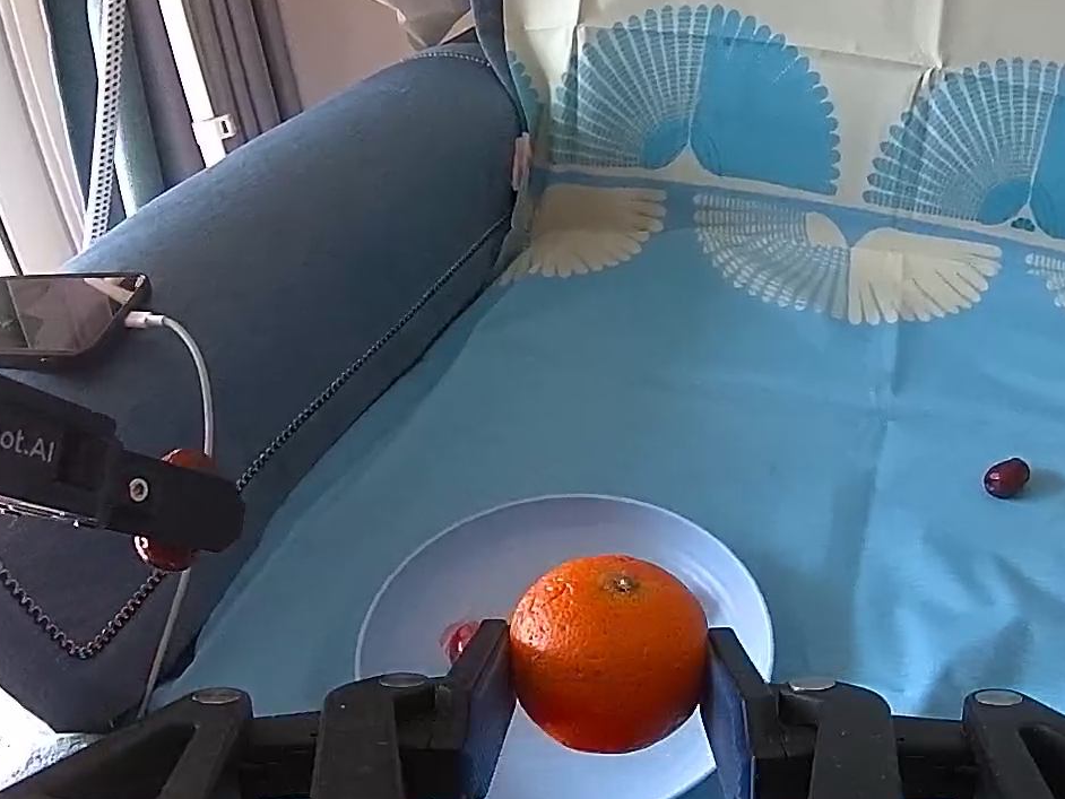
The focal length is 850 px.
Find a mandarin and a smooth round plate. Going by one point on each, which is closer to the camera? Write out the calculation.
Mandarin: at (606, 640), depth ≈ 12.5 cm
Smooth round plate: at (481, 564), depth ≈ 44.7 cm
Comparison: 12.5 < 44.7
Answer: mandarin
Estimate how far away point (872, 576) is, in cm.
43.8
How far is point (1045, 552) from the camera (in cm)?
43.5
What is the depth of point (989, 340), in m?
0.588
